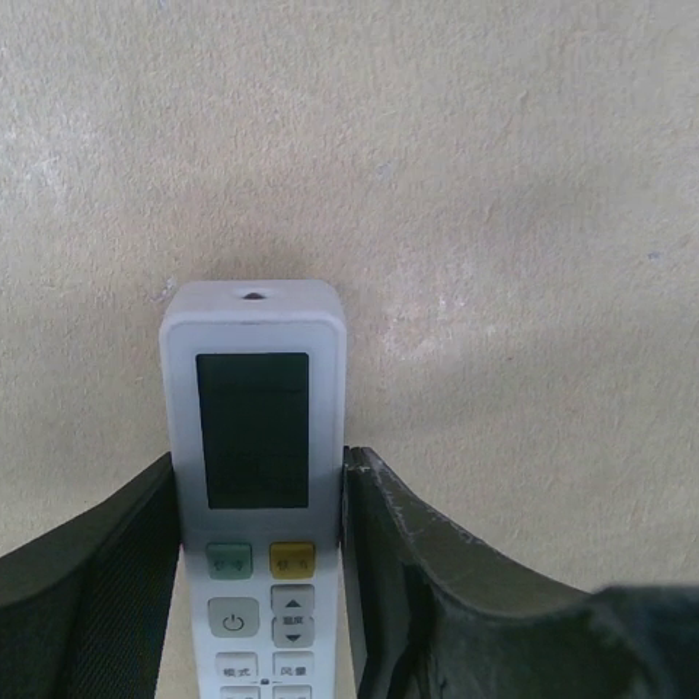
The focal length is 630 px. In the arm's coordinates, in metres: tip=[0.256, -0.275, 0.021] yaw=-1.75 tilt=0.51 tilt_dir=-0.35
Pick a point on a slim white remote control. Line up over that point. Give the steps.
Slim white remote control: pixel (254, 334)
Going straight down, the gripper lands at: (270, 457)
Offset right in the image ≈ -0.004 m
Offset up in the image ≈ 0.038 m
Image right, in the arm's axes = (cos(yaw), sin(yaw)) = (cos(-1.75), sin(-1.75)) = (-0.178, -0.984)
Image up, in the arm's axes = (-sin(yaw), cos(yaw)) = (0.984, -0.178)
Move = offset right * image right + offset up * image up = -0.004 * (-0.178, -0.984) + 0.038 * (0.984, -0.178) = (0.038, -0.003) m
Target = tip + move = (0.256, -0.275) + (0.038, -0.003) = (0.294, -0.278) m
Distance to move = sqrt(0.038^2 + (-0.003)^2) = 0.038 m
Lined up before moving (within 0.02 m)? 0.038 >= 0.02, so no
